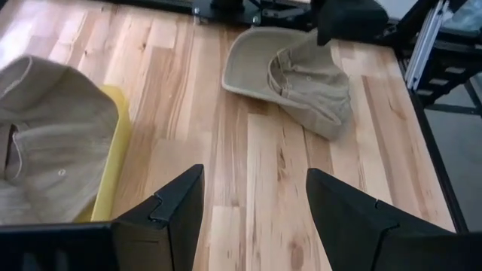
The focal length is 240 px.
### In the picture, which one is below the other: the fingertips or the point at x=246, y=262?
The point at x=246, y=262.

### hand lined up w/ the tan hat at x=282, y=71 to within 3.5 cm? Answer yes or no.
No.

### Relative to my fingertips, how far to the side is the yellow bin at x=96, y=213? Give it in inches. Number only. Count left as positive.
6.4

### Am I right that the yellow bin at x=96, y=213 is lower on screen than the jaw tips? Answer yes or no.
Yes.

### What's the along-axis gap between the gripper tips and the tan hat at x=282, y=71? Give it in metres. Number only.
0.350

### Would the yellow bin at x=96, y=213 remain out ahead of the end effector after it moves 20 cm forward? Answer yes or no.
No.

